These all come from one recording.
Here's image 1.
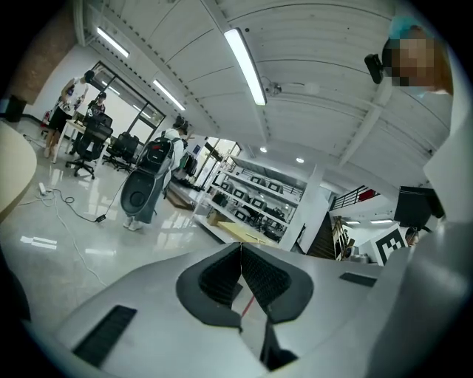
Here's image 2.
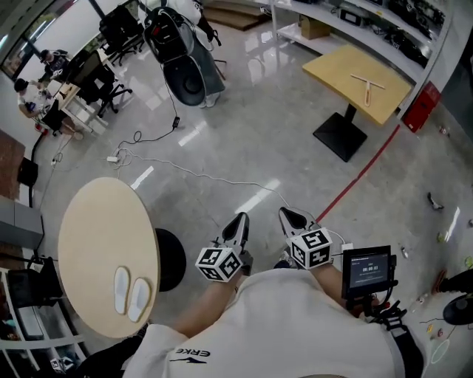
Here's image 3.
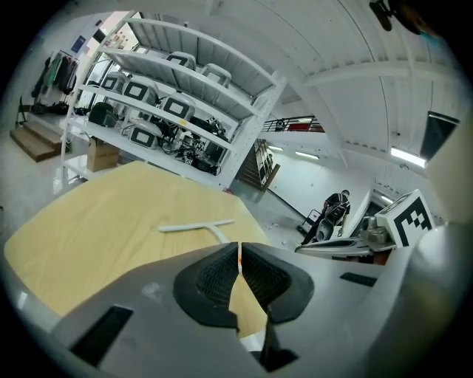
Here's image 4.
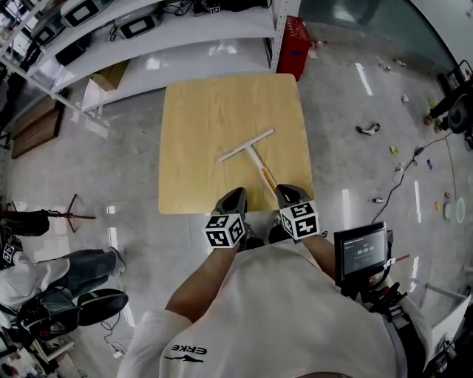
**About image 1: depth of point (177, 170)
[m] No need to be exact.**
4.7 m.

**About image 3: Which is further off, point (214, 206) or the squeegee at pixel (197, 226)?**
Point (214, 206).

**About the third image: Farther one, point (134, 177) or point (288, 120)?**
Point (288, 120).

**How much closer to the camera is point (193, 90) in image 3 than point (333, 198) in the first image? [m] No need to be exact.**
4.8 m.

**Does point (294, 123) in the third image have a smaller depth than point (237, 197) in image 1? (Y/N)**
N.

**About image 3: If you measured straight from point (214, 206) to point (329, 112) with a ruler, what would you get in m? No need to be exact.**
3.0 m.

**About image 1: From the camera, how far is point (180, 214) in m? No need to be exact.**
2.5 m.

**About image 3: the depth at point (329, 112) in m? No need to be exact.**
1.7 m.

